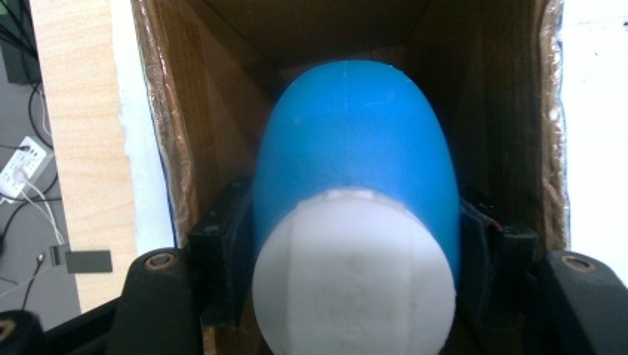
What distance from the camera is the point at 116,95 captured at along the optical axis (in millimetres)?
277

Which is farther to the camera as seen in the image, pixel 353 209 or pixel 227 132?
pixel 227 132

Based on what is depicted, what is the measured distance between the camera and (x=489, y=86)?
98 millimetres

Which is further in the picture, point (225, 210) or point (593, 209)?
point (593, 209)

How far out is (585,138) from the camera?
0.223 meters

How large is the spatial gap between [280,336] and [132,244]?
0.280 metres

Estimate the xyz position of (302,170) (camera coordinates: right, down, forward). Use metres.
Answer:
(-0.003, -0.002, 0.076)

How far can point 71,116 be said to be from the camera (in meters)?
0.287

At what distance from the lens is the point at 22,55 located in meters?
0.959

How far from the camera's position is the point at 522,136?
0.083 meters

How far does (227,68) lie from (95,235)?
0.848 ft

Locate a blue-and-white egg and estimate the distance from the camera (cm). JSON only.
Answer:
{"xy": [356, 222], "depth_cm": 6.2}

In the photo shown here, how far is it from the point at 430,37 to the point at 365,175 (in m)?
0.111

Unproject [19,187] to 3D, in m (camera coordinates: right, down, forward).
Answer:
(-0.947, 0.029, 1.026)

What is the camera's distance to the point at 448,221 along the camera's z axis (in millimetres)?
77

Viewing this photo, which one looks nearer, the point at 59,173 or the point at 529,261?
the point at 529,261

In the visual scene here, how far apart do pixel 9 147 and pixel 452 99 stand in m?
1.366

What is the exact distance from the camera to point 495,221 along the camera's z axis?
71 mm
